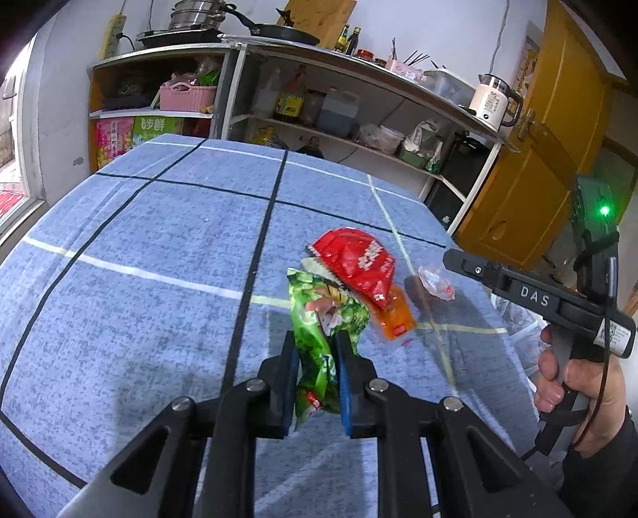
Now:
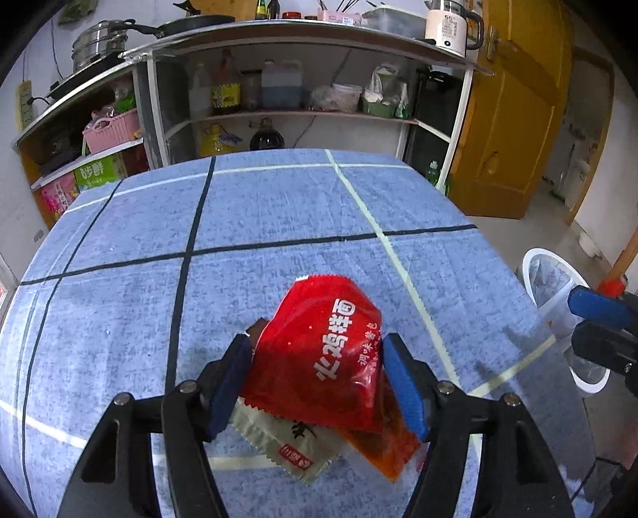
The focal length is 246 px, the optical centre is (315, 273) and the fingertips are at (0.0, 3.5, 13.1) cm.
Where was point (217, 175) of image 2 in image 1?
[289, 164]
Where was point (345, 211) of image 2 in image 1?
[375, 213]
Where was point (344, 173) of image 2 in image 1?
[378, 194]
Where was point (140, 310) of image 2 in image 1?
[235, 217]
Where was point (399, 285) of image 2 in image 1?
[402, 259]
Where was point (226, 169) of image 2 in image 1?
[295, 162]
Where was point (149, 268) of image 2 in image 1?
[242, 198]
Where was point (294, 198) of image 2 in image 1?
[343, 195]
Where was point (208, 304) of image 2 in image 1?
[287, 227]
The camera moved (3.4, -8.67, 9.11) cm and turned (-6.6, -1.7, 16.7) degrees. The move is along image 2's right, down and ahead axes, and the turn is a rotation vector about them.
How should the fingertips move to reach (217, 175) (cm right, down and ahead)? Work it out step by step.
Same point in image 1: (289, 164)
Lens distortion: too large to triangulate
Depth by eye ~ 28.0 cm
Right of the camera ~ -12.6 cm
Down from the camera ~ -12.6 cm
Offset = (right, down, depth) - fingertips = (-12.6, -12.6, 28.0) - (0.0, 3.5, 13.1) = (-12.6, -16.1, 14.9) cm
Is that point where the fingertips would close? no
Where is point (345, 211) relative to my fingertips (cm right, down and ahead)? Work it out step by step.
Same point in image 1: (375, 213)
Lens distortion: too large to triangulate
Depth by eye ~ 23.8 cm
Right of the camera ~ 3.0 cm
Down from the camera ~ -6.2 cm
Offset = (right, down, depth) - fingertips = (3.0, -6.2, 23.8) - (0.0, 3.5, 13.1) = (3.0, -9.7, 10.7) cm
Is that point where the fingertips would close? no
